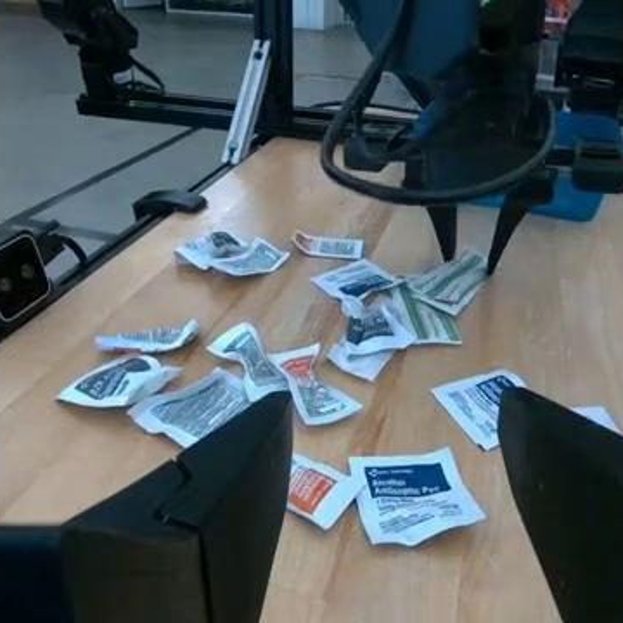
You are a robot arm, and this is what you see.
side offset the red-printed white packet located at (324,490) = 18 mm to the left.
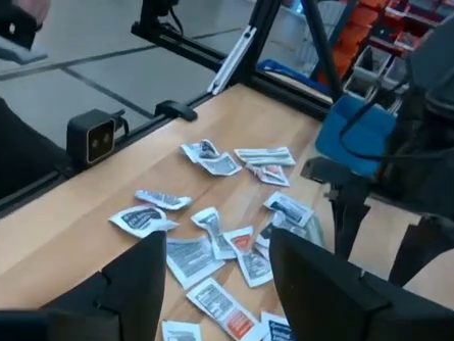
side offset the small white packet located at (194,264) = 3 mm to the left.
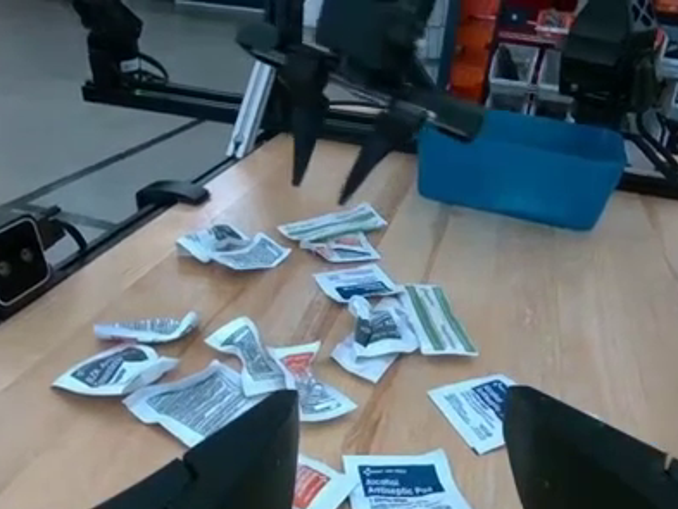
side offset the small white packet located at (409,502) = 17 mm to the right.
